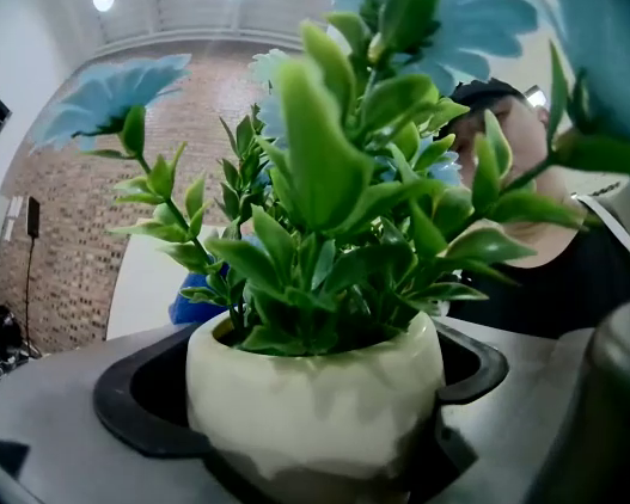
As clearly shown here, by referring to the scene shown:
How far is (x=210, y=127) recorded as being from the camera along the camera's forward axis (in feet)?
5.216

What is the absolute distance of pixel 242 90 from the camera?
5.846 ft

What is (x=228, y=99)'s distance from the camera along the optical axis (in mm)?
1707

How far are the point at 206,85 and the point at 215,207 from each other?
6.413 ft

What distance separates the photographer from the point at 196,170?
148.7cm

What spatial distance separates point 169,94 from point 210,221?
2.056 meters

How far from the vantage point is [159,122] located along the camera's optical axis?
140.4 centimetres

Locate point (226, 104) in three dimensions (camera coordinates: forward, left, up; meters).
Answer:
(1.685, 1.109, 1.821)

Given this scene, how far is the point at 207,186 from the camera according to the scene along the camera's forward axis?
1498 millimetres

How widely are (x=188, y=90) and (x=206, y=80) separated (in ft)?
1.033

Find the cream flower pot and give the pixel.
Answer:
(320, 367)

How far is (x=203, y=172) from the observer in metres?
1.493

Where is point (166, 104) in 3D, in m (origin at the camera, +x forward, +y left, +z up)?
(1.447, 1.896, 1.830)

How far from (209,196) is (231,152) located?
1.809 feet

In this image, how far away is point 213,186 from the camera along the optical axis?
4.976 feet
